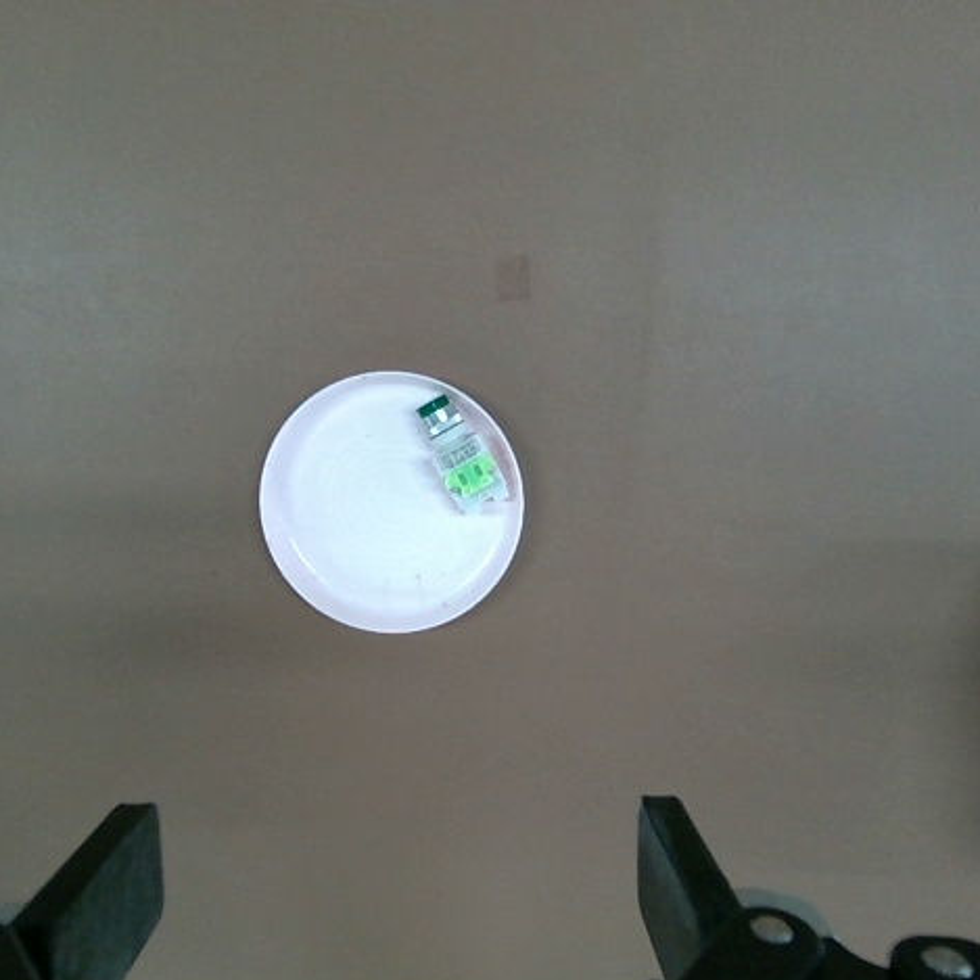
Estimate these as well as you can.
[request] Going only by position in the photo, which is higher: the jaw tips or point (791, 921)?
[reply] the jaw tips
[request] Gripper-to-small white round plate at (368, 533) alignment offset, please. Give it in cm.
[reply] left: 5.3 cm and up: 0.8 cm
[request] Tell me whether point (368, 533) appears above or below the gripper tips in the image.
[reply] above
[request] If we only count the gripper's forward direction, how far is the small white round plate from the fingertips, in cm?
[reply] 42.3 cm
